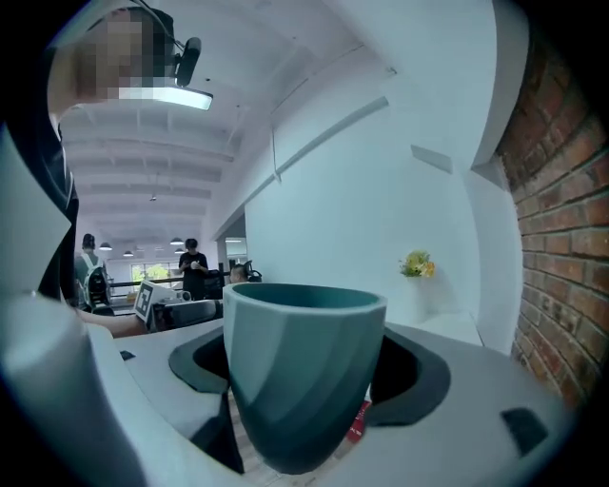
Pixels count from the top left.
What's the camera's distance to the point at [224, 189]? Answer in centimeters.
Approximately 303.6 cm.

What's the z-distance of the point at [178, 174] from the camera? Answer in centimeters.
Approximately 261.1 cm.

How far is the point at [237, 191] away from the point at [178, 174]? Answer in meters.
Approximately 2.032 m.

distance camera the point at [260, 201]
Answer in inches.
Approximately 73.1 in.

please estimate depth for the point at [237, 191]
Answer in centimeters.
Approximately 234.4 cm.

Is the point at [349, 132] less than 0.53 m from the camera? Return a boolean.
False

